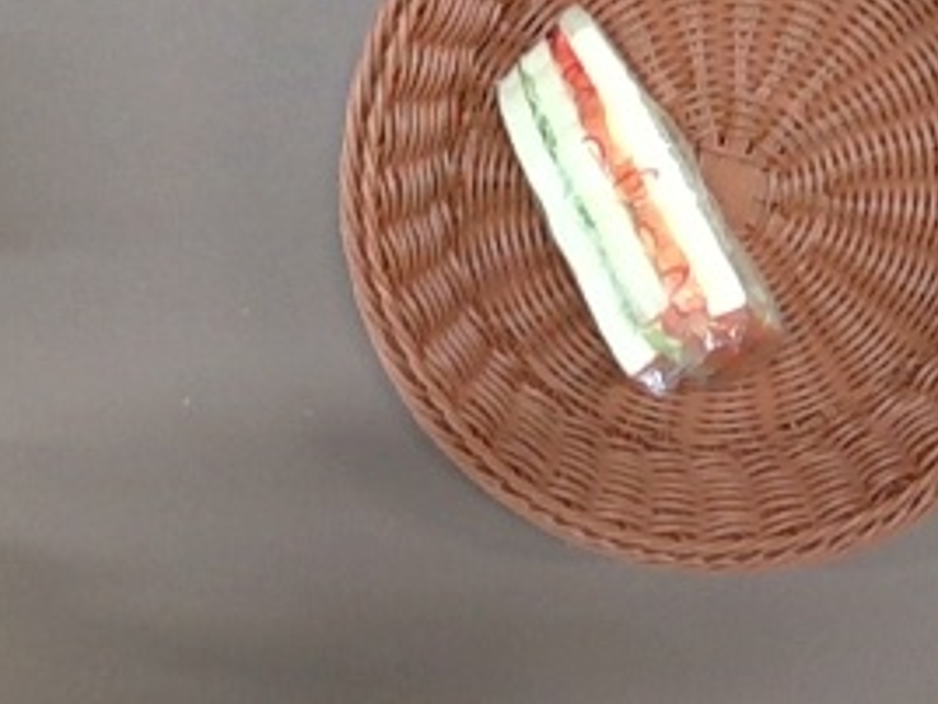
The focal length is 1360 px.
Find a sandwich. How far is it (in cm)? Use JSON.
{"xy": [631, 201], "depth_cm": 46.8}
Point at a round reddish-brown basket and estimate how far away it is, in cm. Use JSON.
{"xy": [929, 152], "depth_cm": 53.4}
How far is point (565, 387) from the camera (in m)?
0.571
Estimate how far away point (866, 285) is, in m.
0.553
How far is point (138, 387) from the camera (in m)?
0.595
